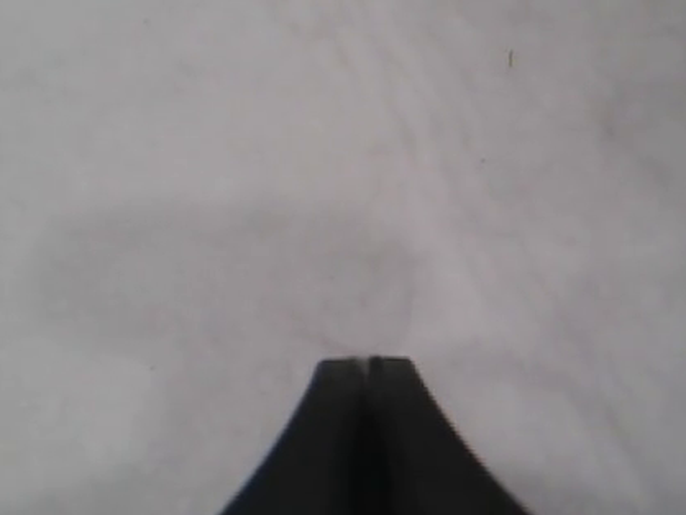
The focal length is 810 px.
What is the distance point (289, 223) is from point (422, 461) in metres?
0.11

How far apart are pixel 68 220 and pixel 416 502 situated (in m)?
0.13

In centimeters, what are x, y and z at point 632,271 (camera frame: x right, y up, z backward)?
(7.0, -0.3, -19.6)

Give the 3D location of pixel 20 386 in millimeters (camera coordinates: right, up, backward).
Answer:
(-67, -26, -173)

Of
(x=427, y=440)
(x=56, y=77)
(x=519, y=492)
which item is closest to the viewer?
(x=427, y=440)

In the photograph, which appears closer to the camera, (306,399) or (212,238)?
(306,399)

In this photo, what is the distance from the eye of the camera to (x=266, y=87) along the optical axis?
20.8 cm

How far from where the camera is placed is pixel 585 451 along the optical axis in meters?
0.18

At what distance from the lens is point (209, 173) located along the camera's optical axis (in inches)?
7.74

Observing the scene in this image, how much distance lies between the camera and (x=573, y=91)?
8.51 inches

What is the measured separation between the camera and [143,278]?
185 millimetres

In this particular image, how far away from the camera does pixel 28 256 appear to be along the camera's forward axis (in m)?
0.18

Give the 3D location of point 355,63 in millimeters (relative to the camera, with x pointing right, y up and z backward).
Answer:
(3, 52, -214)

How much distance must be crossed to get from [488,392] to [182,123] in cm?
9.8

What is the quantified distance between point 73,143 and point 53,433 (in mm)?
69

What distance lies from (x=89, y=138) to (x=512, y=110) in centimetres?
10.8

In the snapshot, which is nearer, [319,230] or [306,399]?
[306,399]

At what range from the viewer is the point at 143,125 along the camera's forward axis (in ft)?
0.66

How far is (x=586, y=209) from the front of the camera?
7.94 inches

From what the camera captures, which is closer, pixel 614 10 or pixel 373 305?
pixel 373 305

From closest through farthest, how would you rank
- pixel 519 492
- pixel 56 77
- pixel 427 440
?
pixel 427 440 → pixel 519 492 → pixel 56 77

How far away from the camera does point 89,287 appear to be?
183mm

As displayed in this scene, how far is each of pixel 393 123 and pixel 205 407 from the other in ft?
0.28
